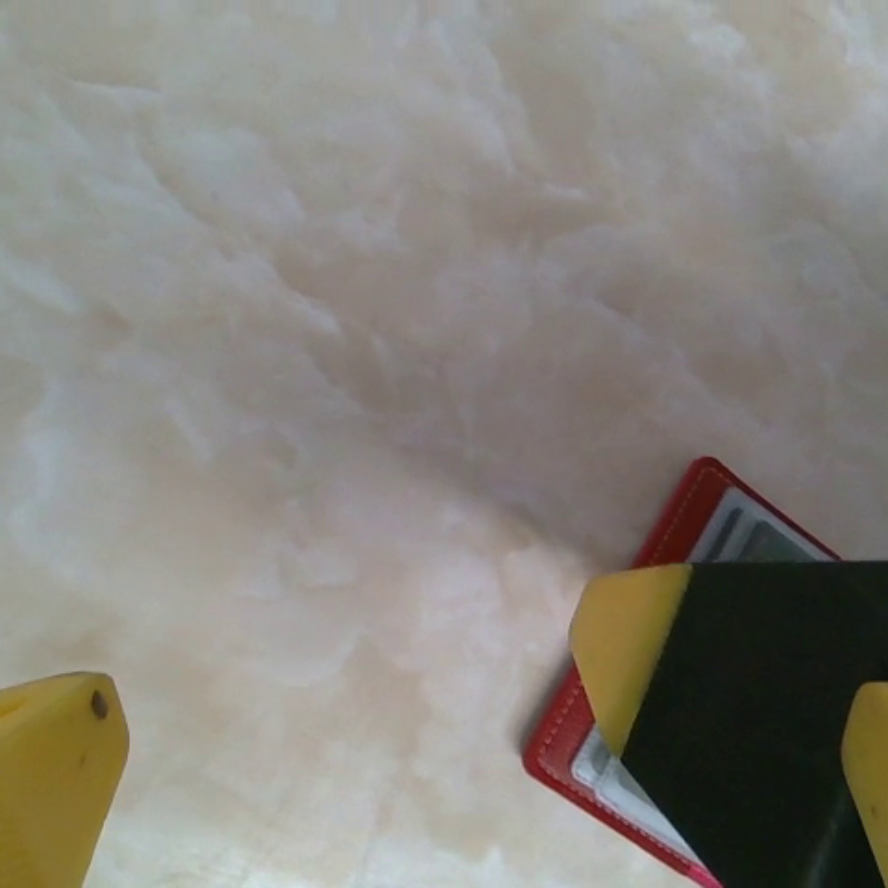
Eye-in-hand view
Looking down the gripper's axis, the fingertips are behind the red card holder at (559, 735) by 7.4 centimetres.
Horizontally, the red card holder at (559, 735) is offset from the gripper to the right.
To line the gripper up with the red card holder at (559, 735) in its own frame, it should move 2.0 centimetres to the right and 8.4 centimetres down.
